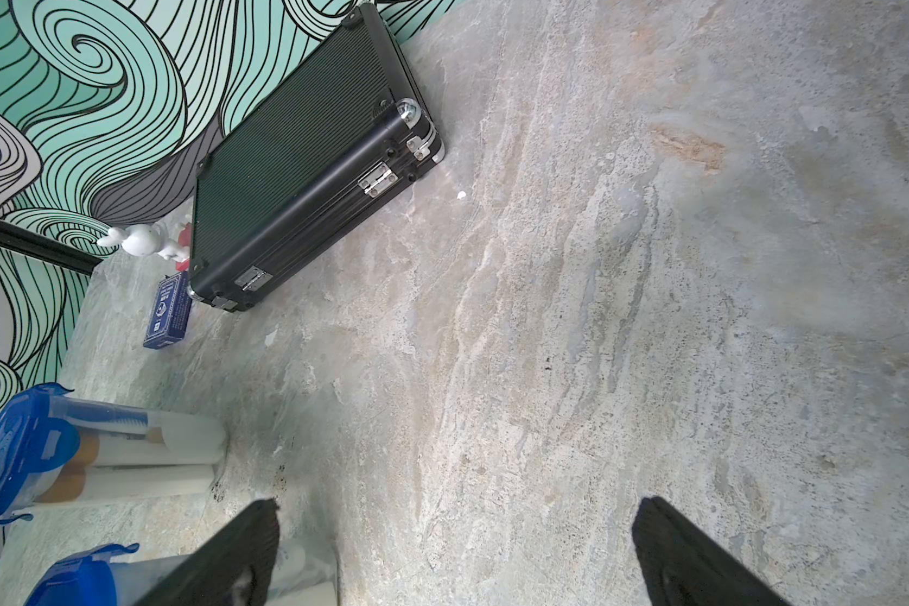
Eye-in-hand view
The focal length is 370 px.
Query: The black ribbed briefcase near (339, 140) — how long is it? [centimeters] Tell me briefly.
Result: About 29.5 centimeters.
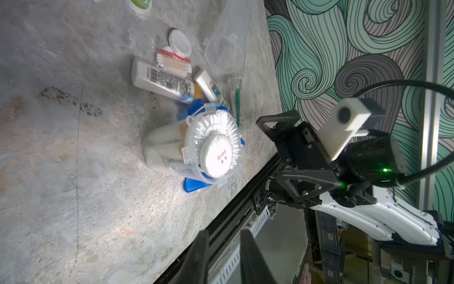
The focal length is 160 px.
Query: The white bottle near (150, 78) — how long is it? [centimeters] Tell me briefly.
Result: About 11.1 centimeters.
